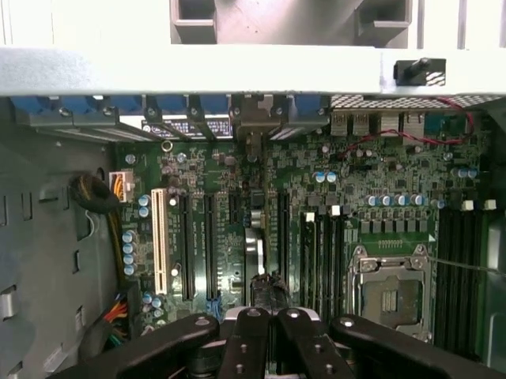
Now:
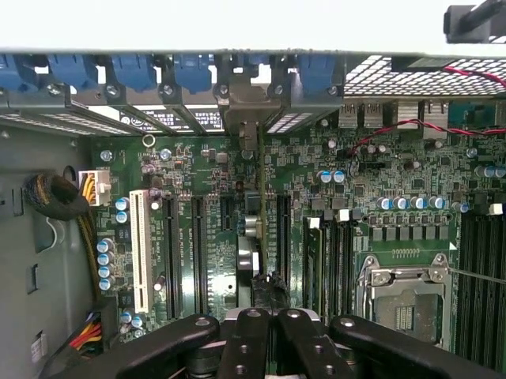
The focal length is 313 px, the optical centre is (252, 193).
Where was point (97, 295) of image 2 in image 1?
[121, 280]
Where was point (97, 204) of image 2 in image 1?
[124, 200]
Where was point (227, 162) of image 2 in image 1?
[234, 164]
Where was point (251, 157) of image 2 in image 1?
[256, 160]
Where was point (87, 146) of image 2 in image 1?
[113, 150]
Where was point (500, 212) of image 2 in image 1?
[471, 207]
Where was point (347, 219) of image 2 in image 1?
[338, 213]
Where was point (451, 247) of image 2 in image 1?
[430, 239]
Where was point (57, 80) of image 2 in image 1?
[111, 105]
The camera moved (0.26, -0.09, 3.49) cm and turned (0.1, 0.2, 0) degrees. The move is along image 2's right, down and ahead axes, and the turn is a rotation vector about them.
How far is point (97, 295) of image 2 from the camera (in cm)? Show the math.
Same point in image 1: (121, 280)
Lens distortion: small
With the camera's turn undone = (121, 280) rotated by (-0.1, -0.2, 0) degrees = (120, 281)
Disparity in x = 120 - 97 = 23 px
Pixels from centre = 120 - 252 = -132 px
Depth = (focal length · move right - pixels from centre · move ahead) / disparity = (313 · 0.26 - (-132) · 3.49) / 23 = (81.38 - (-460.68)) / 23 = 542.06 / 23 = 23.6 cm
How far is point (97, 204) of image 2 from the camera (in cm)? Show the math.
Same point in image 1: (124, 200)
Lens distortion: small
With the camera's turn undone = (124, 200) rotated by (-0.1, -0.2, 0) degrees = (123, 201)
Disparity in x = 123 - 97 = 26 px
Pixels from centre = 123 - 252 = -129 px
Depth = (focal length · move right - pixels from centre · move ahead) / disparity = (313 · 0.26 - (-129) · 3.49) / 26 = (81.38 - (-450.21)) / 26 = 531.59 / 26 = 20.4 cm
